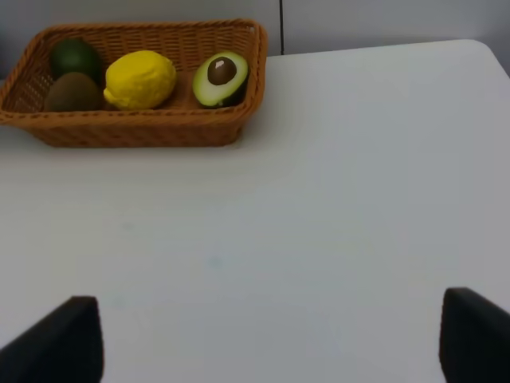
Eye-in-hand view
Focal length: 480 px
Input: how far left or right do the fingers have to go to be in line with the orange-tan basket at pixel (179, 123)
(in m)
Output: Left 0.077m
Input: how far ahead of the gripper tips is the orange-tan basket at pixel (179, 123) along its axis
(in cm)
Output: 36.8cm
